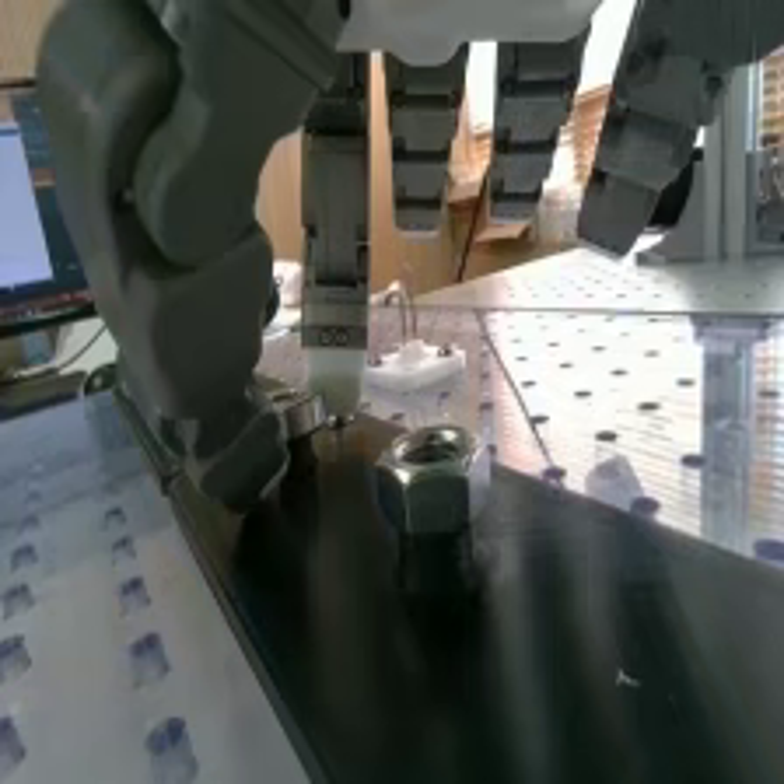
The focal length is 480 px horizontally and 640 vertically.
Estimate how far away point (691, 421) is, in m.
0.141
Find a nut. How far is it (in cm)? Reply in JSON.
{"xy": [432, 481], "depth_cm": 8.0}
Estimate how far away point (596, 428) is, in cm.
14.8
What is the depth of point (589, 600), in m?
0.078
